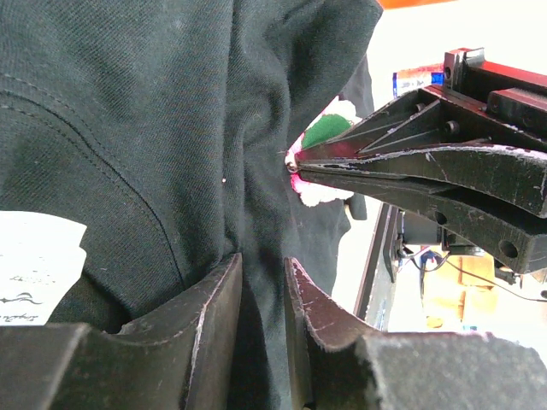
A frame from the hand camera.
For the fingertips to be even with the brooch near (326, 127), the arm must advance 90 millimetres.
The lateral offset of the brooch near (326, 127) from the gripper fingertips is 38 millimetres to the right.
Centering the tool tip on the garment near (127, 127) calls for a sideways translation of 36 millimetres to the left.
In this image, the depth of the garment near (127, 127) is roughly 97 millimetres.
